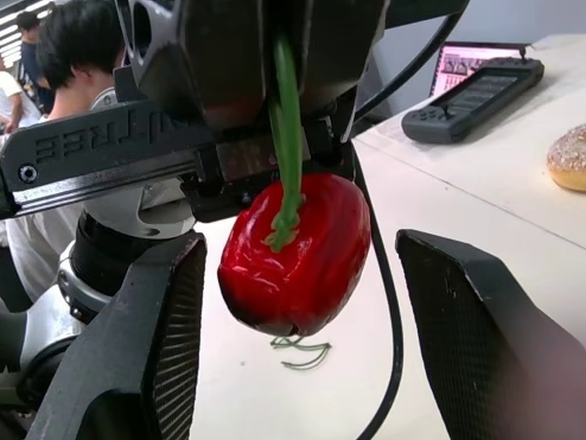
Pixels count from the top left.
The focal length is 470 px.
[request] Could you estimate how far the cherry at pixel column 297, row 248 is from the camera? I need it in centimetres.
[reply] 8 centimeters.
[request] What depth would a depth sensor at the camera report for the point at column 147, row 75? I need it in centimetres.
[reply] 8 centimeters.
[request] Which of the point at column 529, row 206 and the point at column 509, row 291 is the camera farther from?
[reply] The point at column 529, row 206.
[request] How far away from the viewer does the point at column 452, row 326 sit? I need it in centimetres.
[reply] 8 centimeters.
